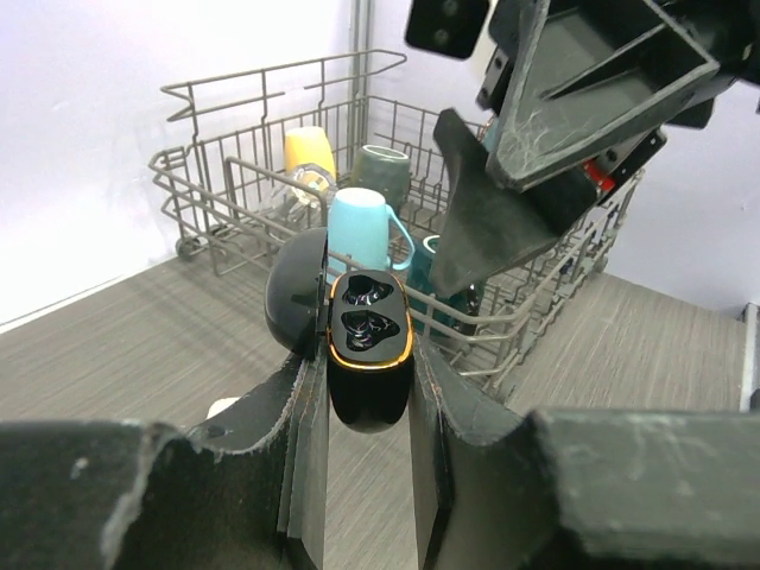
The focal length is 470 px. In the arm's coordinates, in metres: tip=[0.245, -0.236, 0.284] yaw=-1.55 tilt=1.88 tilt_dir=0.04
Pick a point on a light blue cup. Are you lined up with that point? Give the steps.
Light blue cup: at (360, 216)
Spot straight below the gripper: (370, 344)
Offset right in the picture ≈ -0.012 m
Offset up in the picture ≈ 0.370 m
Picture right, in the arm's axes = (cos(yaw), sin(yaw)) = (cos(-1.55), sin(-1.55)) = (0.021, -1.000)
Picture up, in the arm's axes = (-sin(yaw), cos(yaw)) = (1.000, 0.021)
Move = offset right × picture right + offset up × picture up = -0.012 × (0.021, -1.000) + 0.370 × (1.000, 0.021) = (0.370, 0.020) m
Target = tip + move = (0.245, -0.236) + (0.370, 0.020) = (0.615, -0.216) m
Length of the move = √(0.370² + 0.020²) = 0.371 m
Lined up (within 0.02 m)? 0.371 ≥ 0.02, so no
